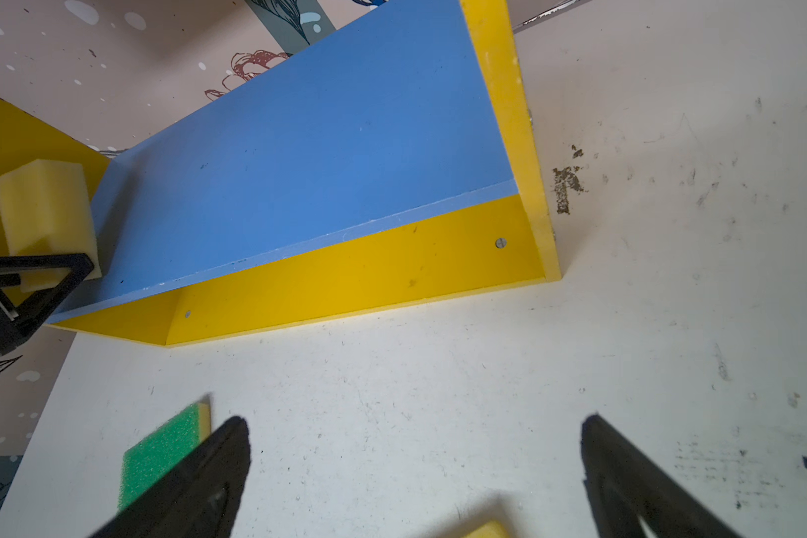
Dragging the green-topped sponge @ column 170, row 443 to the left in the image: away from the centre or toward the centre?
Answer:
away from the centre
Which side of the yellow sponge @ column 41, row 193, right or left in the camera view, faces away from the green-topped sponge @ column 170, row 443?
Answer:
left
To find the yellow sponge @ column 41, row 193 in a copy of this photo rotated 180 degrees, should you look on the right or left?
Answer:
right
